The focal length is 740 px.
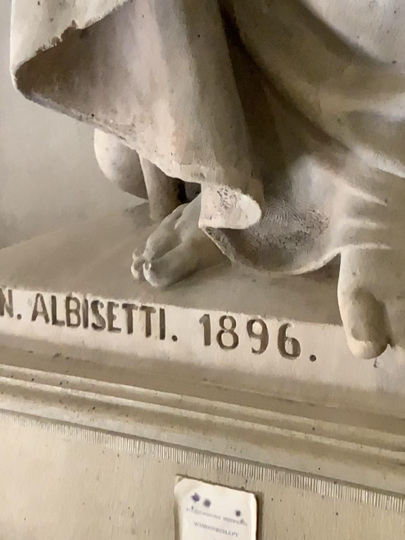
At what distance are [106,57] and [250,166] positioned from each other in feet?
0.91

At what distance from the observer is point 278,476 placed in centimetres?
108

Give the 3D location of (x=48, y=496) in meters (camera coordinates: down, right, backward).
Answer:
(0.40, -0.27, -1.32)

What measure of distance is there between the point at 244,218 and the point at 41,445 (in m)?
0.55

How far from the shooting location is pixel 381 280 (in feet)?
3.38

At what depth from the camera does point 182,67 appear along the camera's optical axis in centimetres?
100

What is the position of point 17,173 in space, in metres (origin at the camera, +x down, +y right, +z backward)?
(-0.30, -0.57, -2.31)

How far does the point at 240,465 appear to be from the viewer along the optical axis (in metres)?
1.12

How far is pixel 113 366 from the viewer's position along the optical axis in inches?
51.5

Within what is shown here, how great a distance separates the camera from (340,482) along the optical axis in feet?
3.40

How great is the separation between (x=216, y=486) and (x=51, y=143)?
57.4 inches

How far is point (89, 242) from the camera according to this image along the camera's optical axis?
1.48 meters

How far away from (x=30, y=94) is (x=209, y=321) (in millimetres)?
450

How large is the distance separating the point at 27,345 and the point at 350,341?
2.21ft

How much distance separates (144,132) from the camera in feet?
3.63

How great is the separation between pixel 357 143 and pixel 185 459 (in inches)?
21.8

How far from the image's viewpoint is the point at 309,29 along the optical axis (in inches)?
43.0

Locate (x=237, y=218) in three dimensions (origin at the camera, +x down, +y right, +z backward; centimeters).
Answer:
(-8, 5, -112)
